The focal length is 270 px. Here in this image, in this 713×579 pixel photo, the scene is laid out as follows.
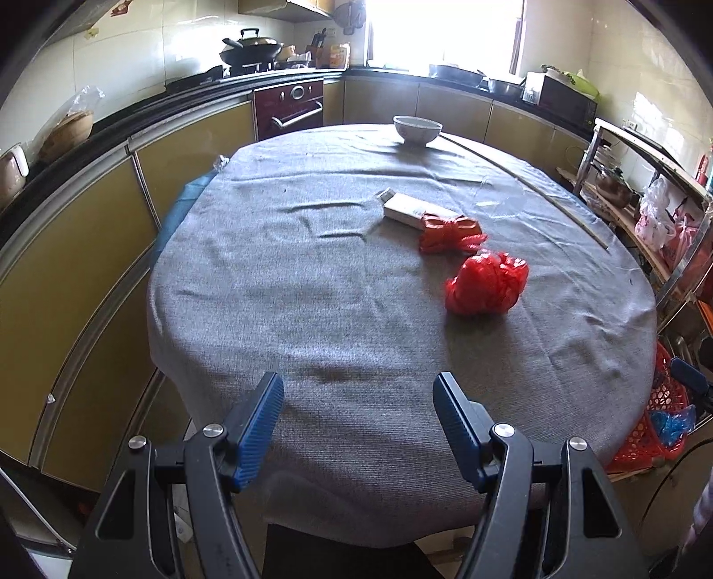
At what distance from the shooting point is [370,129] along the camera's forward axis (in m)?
0.624

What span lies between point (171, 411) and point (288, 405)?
58.9 centimetres

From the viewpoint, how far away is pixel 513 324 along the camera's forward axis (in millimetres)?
226

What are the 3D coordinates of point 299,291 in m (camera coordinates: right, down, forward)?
(-0.050, -0.013, 0.240)

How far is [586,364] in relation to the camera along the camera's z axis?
0.196m

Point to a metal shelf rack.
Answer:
(689,251)

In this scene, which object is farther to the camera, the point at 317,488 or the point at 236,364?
the point at 236,364

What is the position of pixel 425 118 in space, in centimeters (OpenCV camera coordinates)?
(39.6, -107.0, 126.2)

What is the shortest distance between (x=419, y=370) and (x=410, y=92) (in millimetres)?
1606

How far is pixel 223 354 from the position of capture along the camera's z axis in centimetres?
19.1

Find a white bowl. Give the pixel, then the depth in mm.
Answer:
[418,129], 505 mm

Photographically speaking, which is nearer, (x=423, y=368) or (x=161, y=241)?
(x=423, y=368)

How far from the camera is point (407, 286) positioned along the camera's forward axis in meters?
0.249

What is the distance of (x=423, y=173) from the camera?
0.424 meters

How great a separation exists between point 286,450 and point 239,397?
0.051 m

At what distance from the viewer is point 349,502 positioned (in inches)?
5.47

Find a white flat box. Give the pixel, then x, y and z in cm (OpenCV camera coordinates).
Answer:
[403,209], at (5.7, -11.4, 30.7)

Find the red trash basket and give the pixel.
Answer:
[655, 423]

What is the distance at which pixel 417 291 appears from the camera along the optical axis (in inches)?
9.69

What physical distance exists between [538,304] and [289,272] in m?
0.257

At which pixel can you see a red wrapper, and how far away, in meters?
[450, 232], 0.267 meters

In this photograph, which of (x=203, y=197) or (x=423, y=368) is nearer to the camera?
(x=423, y=368)

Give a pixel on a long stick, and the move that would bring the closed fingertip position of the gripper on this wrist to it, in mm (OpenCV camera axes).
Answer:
(526, 183), offset (377, -306, 345)
